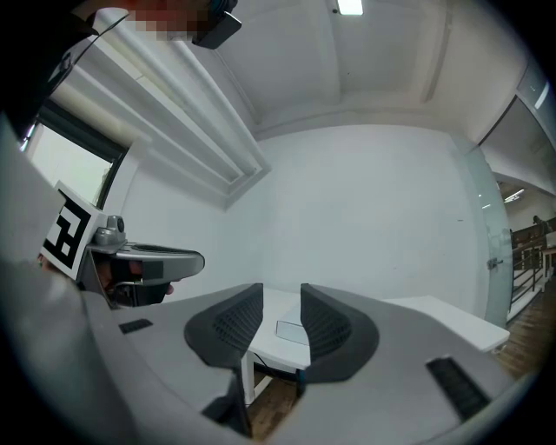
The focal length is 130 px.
The thin pale rectangle seen at (290, 328) closer than 10 in to the lens? Return a boolean.
False
How far is point (281, 260) from where the picture was taken? No need to be exact. Answer in a sentence.
Relative to the camera, point (281, 260) sits at a depth of 39 in.
What's the depth of point (334, 235) in this frame? No need to be exact. Answer in a sentence.
The depth of point (334, 235) is 36 in.
How far away from the viewer does point (377, 184) sit? No need to be exact. Answer in a sentence.
The photo places point (377, 184) at a depth of 34 in.
What's the z-distance of point (388, 198) from the camera? No need to be exact. Answer in a sentence.
The camera depth at point (388, 198) is 32 in.
Which one's further back, point (176, 255) or point (300, 276)? Answer in a sentence.
Of point (176, 255) and point (300, 276), the more remote from the camera is point (300, 276).
Along the viewing direction, how far away is point (236, 148)? No need to be exact. Answer in a sentence.
The camera's distance to point (236, 148) comes out to 41 in.
